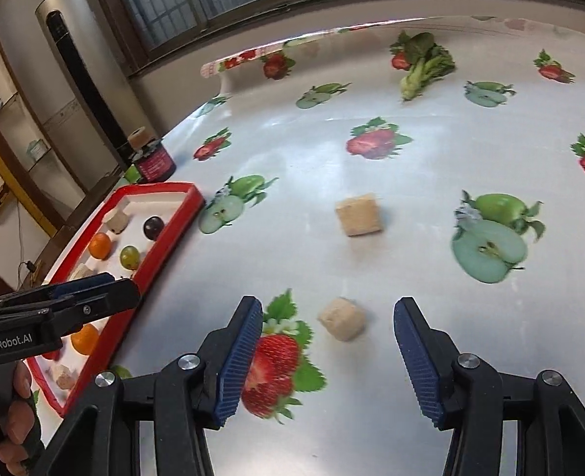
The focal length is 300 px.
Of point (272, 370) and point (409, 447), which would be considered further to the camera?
point (272, 370)

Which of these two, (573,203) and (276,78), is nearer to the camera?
(573,203)

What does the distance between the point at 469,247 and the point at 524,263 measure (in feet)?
0.150

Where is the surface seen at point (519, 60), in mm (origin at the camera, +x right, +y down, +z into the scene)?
(375, -300, 334)

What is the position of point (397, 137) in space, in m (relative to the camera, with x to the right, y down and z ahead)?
(0.116, -0.112, 0.309)

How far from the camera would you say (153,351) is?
237 millimetres

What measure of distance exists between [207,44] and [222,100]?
114.3 centimetres

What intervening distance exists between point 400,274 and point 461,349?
0.233 feet

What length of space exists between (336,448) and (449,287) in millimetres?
128

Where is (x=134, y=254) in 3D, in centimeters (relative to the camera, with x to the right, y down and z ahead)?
(-18.0, 2.0, 30.9)

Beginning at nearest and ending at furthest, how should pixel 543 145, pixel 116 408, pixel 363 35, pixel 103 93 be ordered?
pixel 116 408
pixel 543 145
pixel 363 35
pixel 103 93

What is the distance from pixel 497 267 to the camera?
17.6 cm

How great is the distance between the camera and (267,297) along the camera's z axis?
0.234 m

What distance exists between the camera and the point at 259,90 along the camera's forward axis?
0.570m

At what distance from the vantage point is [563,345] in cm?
12.2

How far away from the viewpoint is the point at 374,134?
328 mm

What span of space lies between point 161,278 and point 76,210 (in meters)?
1.584

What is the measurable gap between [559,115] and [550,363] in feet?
1.038

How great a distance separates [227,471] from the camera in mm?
151

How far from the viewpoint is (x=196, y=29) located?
142.7 cm

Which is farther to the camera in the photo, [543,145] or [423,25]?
[423,25]

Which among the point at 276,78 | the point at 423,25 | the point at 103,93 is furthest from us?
the point at 103,93

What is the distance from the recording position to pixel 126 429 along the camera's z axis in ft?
0.197
